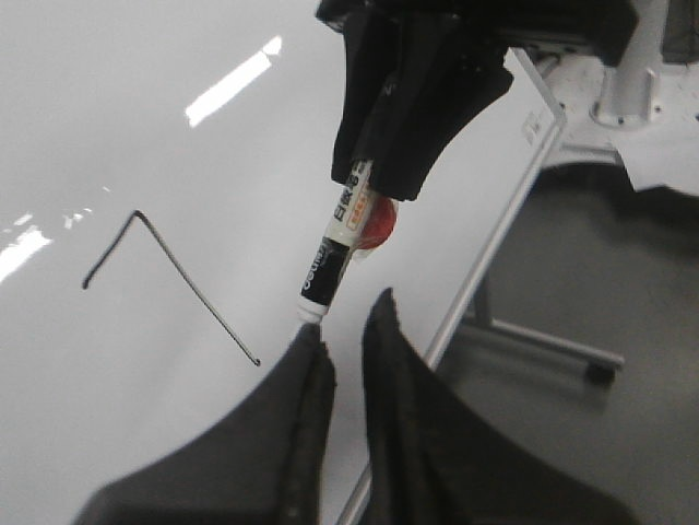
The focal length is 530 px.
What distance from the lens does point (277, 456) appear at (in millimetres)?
68

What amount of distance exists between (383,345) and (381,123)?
0.14 meters

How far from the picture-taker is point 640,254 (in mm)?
1512

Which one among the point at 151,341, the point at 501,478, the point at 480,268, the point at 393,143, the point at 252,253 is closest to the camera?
the point at 501,478

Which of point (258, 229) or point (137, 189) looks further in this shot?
point (258, 229)

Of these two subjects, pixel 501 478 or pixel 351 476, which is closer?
pixel 501 478

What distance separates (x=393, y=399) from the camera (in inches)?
3.72

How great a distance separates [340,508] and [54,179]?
1.024ft

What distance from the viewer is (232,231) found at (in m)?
0.41

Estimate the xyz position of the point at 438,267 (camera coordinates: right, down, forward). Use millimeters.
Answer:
(88, 29, 535)

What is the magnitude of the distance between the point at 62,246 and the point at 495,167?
1.536 ft

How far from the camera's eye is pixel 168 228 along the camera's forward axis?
0.38m

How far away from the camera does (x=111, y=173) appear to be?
368 millimetres

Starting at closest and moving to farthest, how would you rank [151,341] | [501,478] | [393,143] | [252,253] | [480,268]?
1. [501,478]
2. [393,143]
3. [151,341]
4. [252,253]
5. [480,268]

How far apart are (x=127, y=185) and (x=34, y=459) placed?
17.7 cm

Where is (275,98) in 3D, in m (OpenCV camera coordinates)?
(-0.062, -0.115, 0.445)

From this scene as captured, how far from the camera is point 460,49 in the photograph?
21.3 centimetres

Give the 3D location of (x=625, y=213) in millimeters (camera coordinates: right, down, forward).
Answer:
(834, -74, 1639)

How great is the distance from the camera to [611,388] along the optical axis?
1.24 m

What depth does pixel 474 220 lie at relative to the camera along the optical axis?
0.59 metres

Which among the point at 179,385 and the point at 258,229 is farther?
the point at 258,229

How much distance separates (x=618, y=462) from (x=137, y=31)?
1.20 m

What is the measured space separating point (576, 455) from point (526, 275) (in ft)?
1.74
